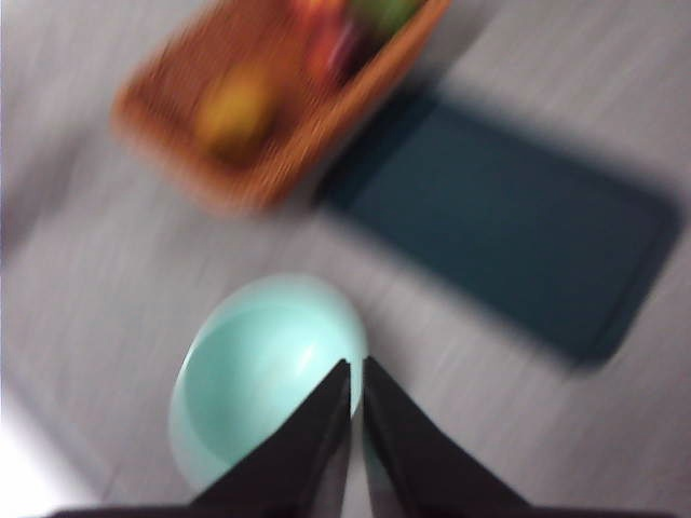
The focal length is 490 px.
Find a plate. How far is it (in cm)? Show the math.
Position in the image: (507, 227)
Endpoints: (369, 123), (645, 297)
Span in pixels = sqrt((645 - 369)**2 + (297 - 123)**2) = 326 px
Physical span ~ 27.1 cm
Distance = focal length * physical span / span in pixels = 490 * 27.1 / 326 = 40.7 cm
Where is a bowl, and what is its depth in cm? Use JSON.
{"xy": [263, 367], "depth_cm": 36.6}
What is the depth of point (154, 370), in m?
0.382
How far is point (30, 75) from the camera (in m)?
0.580
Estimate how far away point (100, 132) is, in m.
0.515
